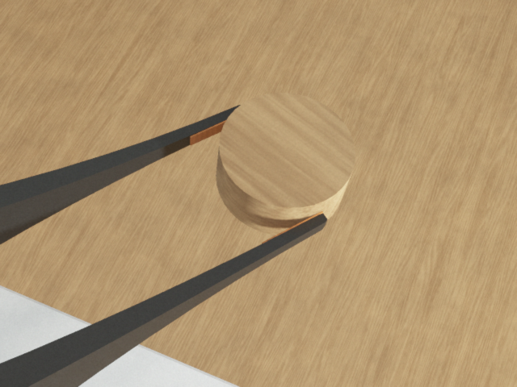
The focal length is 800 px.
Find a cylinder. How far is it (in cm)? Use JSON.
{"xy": [283, 161], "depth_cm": 27.2}
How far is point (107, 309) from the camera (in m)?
1.339
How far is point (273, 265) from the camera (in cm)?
135.4
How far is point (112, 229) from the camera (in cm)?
141.5
